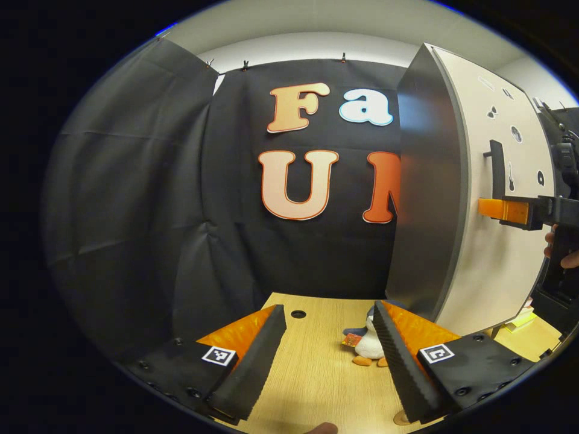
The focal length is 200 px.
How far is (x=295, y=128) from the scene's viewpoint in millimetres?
759

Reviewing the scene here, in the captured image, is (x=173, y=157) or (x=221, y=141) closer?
(x=173, y=157)

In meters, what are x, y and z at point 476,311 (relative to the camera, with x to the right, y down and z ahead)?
(0.385, 0.239, 0.214)

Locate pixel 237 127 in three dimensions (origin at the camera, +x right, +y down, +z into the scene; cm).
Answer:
(-26.3, -47.5, 80.7)

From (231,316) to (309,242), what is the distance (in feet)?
2.001

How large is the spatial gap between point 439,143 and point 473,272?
0.296 m

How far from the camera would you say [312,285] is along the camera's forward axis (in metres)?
0.810

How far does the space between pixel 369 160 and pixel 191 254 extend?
0.849 m

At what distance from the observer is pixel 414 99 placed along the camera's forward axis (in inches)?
13.83

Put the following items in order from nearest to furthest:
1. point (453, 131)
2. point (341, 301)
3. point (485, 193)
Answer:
point (485, 193)
point (453, 131)
point (341, 301)

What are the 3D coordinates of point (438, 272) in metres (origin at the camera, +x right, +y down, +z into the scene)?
(0.268, 0.117, 0.261)

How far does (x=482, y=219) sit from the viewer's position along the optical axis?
0.648 ft

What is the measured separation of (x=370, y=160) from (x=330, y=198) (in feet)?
0.777

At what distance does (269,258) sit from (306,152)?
1.774 feet

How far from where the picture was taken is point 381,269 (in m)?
0.715

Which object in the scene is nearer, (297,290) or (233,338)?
(233,338)

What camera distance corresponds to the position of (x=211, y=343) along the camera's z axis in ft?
0.272

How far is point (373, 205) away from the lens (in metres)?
0.693

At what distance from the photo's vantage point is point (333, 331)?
0.519m

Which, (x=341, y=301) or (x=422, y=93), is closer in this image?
(x=422, y=93)

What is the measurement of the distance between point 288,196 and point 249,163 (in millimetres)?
252

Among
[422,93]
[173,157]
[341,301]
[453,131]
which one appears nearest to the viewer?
[453,131]

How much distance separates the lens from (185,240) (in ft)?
2.368
